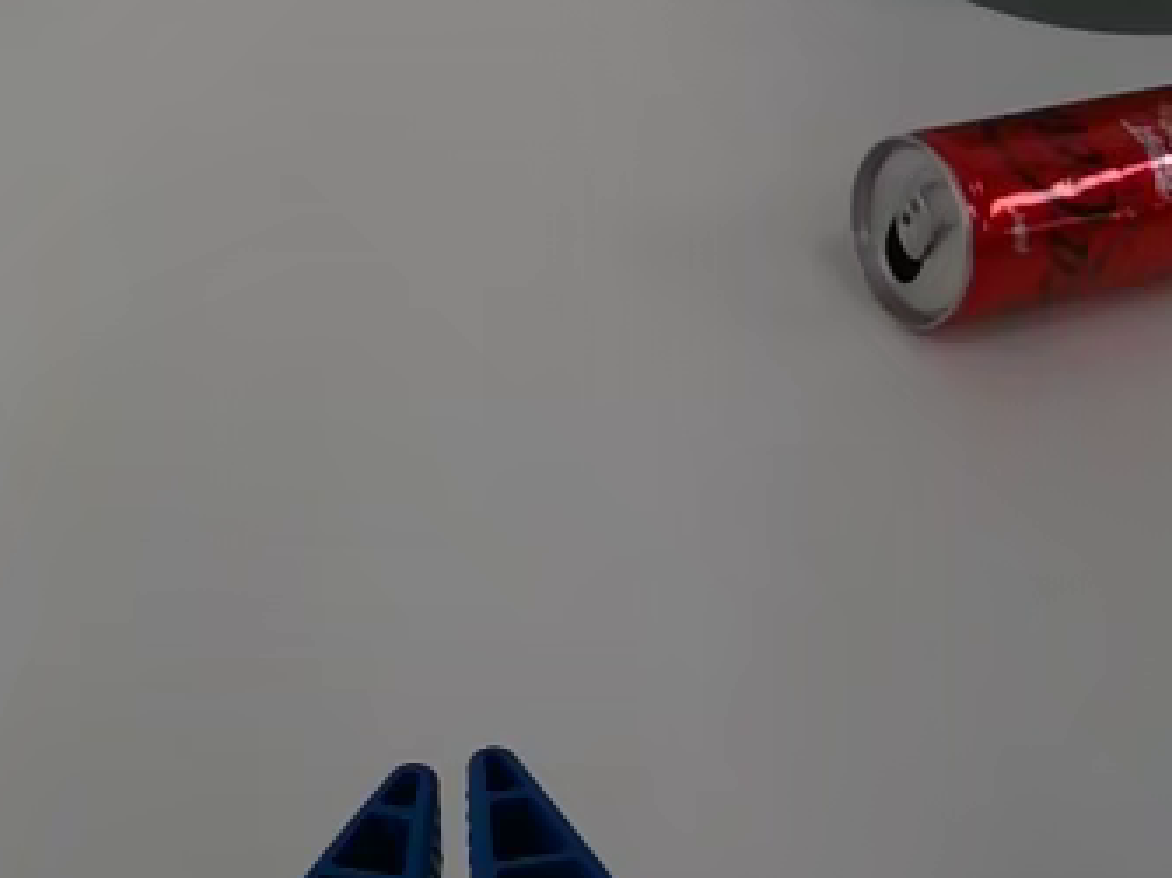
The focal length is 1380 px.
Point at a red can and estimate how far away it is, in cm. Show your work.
Position in the image: (1110, 194)
Edges: (1045, 109), (1083, 294)
Span in the image = √((1083 − 1045)² + (294 − 109)²) = 189 px
Physical span ≈ 5.0 cm
Depth = focal length × physical span ÷ span in the image = 1380 × 5.0 ÷ 189 = 36.5 cm
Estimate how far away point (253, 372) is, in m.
0.363
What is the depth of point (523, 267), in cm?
40.1
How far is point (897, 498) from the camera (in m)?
0.327
